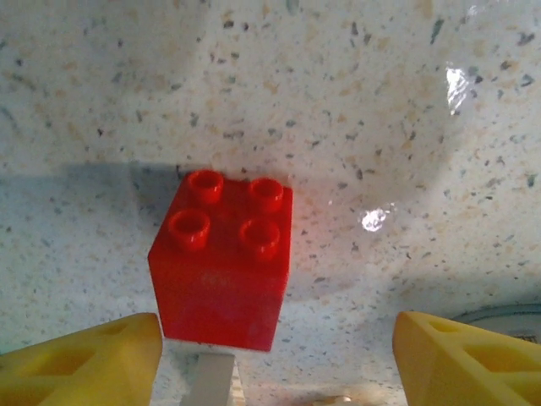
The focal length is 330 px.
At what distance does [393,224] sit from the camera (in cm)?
10.2

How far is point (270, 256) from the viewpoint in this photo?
7.7cm

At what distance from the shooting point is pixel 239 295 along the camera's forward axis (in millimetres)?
81

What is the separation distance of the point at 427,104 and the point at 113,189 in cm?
9.1

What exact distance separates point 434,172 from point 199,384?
146 millimetres

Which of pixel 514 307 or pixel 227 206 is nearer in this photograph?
pixel 227 206

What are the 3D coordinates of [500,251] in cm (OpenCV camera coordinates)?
(7.5, 1.5, 10.7)

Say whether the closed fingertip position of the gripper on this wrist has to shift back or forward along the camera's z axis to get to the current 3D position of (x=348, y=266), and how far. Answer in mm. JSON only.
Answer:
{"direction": "forward", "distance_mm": 24}

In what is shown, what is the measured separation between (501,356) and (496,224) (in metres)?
0.044

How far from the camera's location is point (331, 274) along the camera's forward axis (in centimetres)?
12.1

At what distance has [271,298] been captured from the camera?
8.0 cm

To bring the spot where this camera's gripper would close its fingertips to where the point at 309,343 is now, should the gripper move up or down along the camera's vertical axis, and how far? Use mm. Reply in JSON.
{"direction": "down", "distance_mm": 31}

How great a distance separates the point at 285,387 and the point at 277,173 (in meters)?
0.155

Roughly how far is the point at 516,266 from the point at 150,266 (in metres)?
0.116

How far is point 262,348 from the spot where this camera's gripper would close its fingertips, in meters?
0.010

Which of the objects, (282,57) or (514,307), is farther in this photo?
(514,307)

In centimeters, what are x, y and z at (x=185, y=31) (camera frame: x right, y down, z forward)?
(-1.9, -3.8, 7.1)

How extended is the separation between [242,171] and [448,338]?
0.213ft

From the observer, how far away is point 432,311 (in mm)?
132

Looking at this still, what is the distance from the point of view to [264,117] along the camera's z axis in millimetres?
82

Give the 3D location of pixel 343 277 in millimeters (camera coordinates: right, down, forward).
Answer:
(26, 26, 122)

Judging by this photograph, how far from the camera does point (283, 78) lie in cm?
7.6

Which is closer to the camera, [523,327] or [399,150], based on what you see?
[399,150]

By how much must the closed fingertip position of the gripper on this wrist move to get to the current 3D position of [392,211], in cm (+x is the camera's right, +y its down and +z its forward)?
(3.5, -3.3, 0.6)

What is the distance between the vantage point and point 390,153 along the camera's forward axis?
8.6 cm
